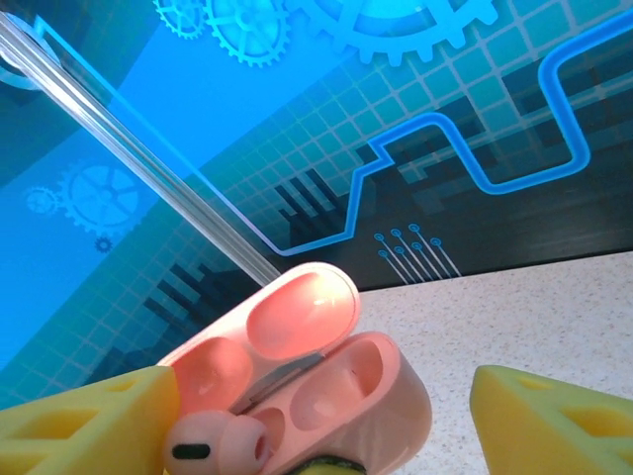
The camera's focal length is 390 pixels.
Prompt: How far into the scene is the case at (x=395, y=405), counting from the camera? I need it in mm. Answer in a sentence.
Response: From the lens, the case at (x=395, y=405) is about 80 mm away.

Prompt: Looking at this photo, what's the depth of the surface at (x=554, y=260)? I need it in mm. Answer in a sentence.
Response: The estimated depth of the surface at (x=554, y=260) from the camera is 566 mm.

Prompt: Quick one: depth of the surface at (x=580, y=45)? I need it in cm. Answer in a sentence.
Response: The estimated depth of the surface at (x=580, y=45) from the camera is 36.7 cm.

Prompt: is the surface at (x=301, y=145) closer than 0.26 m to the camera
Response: No

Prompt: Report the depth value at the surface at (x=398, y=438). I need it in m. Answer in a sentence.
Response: The z-distance from the camera to the surface at (x=398, y=438) is 0.084 m.

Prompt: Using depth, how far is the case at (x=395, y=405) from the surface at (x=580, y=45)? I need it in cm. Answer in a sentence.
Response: In the real scene, the case at (x=395, y=405) and the surface at (x=580, y=45) are separated by 43.2 cm, point to point.

